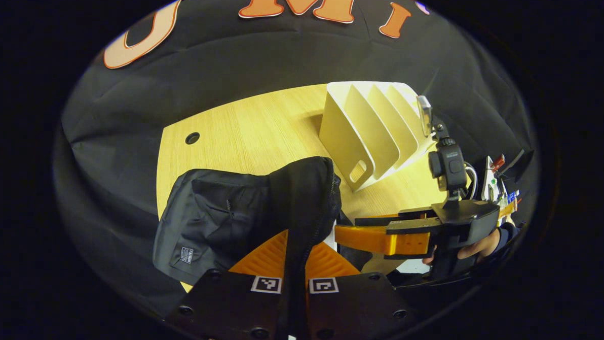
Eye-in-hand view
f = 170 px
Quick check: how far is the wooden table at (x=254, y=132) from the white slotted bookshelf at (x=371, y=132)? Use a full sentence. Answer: The vector from the wooden table at (x=254, y=132) to the white slotted bookshelf at (x=371, y=132) has a length of 34.6 centimetres.
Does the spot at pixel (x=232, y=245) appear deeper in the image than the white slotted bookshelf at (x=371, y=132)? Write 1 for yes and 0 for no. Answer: 0
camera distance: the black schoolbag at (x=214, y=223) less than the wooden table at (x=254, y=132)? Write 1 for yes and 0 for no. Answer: 1
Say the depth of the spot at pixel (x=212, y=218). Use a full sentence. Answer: The distance between the lens and the spot at pixel (x=212, y=218) is 26.1 centimetres.
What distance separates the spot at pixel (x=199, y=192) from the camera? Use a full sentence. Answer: The spot at pixel (x=199, y=192) lies at roughly 27.5 centimetres from the camera.
